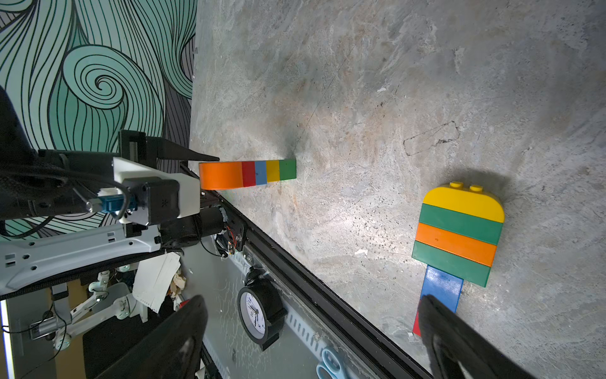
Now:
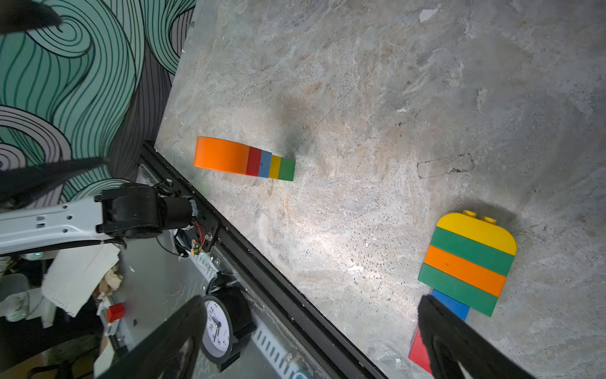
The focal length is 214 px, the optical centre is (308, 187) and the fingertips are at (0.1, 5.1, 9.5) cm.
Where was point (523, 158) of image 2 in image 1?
[511, 115]
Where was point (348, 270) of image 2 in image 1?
[355, 254]
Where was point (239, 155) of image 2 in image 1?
[234, 171]
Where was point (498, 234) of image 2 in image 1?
[483, 203]
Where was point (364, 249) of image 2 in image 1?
[366, 233]
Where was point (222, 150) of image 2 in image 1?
[218, 172]
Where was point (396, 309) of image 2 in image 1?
[402, 287]
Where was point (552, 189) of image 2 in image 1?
[548, 144]
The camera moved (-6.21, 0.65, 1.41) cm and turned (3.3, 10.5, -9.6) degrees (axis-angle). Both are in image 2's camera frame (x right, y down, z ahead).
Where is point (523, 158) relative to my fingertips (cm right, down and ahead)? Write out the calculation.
In image 1: (511, 115)
Lens distortion: small
Corrected for the turn = (511, 115) rotated by (-3.3, -10.5, 9.6) degrees = (452, 164)
Parallax in x = 452 − 523 = -71 px
Pixels from centre = 452 − 308 = 144 px
Depth = (focal length × move right − pixels from centre × move ahead) ÷ parallax = (214 × (-6.21) − 144 × 1.41) ÷ (-71) = (-1328.94 − 203.04) ÷ (-71) = -1531.98 ÷ (-71) = 21.6 cm
Right of the camera ≈ 21.8 cm
Down from the camera ≈ -2.7 cm
From the fingertips = (right, down, depth) − fingertips = (21.8, -2.7, 21.6) − (0.1, 5.1, 9.5) = (21.7, -7.8, 12.1) cm
Between the fingers? no
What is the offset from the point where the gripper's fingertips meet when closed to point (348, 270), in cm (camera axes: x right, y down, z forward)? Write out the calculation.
In image 1: (355, 254)
Lens distortion: small
Corrected for the turn = (355, 254) rotated by (-3.3, -10.5, 9.6) degrees = (303, 270)
Parallax in x = 303 − 348 = -45 px
Pixels from centre = 303 − 308 = -5 px
Depth = (focal length × move right − pixels from centre × move ahead) ÷ parallax = (214 × (-6.21) − (-5) × 1.41) ÷ (-45) = (-1328.94 − (-7.05)) ÷ (-45) = -1321.89 ÷ (-45) = 29.4 cm
Right of the camera ≈ 5.6 cm
Down from the camera ≈ 10.6 cm
From the fingertips = (right, down, depth) − fingertips = (5.6, 10.6, 29.4) − (0.1, 5.1, 9.5) = (5.5, 5.5, 19.9) cm
Between the fingers? no
